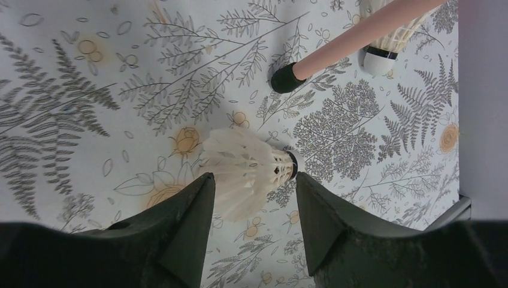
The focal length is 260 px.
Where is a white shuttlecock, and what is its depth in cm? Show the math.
Pixel: (251, 167)
Edges: (210, 132), (267, 194)
Span in the image = √((267 − 210)² + (194 − 132)²) = 84 px
Physical span ≈ 6.3 cm
Depth = focal length × physical span ÷ span in the image = 260 × 6.3 ÷ 84 = 19.5 cm
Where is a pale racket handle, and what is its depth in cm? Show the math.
Pixel: (332, 49)
Edges: (361, 21), (372, 41)
Span in the image = √((372 − 361)² + (41 − 21)²) = 23 px
Physical span ≈ 1.3 cm
Depth = focal length × physical span ÷ span in the image = 260 × 1.3 ÷ 23 = 14.7 cm
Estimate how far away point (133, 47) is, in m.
0.164
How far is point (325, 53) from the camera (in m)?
0.164
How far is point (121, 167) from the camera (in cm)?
17.8
